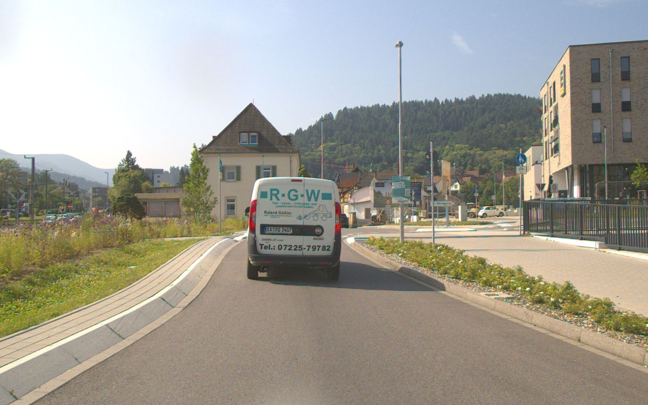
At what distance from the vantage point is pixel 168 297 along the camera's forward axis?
869 cm

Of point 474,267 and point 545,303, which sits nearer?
point 545,303

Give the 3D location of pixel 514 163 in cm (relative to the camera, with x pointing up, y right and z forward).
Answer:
(147, 758, 2500)

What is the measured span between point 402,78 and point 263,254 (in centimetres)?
1115

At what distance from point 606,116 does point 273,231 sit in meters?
63.9

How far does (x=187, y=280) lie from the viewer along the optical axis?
405 inches

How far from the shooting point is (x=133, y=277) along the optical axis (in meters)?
10.3

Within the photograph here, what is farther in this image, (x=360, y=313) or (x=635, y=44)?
(x=635, y=44)

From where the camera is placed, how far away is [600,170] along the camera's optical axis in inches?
2918

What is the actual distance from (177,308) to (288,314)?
1498 millimetres

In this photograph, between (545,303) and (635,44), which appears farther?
(635,44)

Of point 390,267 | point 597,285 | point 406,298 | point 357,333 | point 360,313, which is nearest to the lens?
point 357,333

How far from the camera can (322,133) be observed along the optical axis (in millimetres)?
49134

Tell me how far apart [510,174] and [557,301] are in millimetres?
17259

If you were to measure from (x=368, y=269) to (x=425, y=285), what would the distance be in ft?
8.12

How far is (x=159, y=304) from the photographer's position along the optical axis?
8093 mm

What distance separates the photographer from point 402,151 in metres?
20.4

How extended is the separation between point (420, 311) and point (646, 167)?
56699 mm

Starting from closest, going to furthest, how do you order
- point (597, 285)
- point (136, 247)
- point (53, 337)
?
1. point (53, 337)
2. point (597, 285)
3. point (136, 247)

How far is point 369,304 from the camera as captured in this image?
8.98m

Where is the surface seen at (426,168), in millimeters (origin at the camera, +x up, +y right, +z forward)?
(1015, 3247, 19791)

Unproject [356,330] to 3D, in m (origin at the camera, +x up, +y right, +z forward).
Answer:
(-1.40, 0.37, 7.18)

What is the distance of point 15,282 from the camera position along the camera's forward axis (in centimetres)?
1002
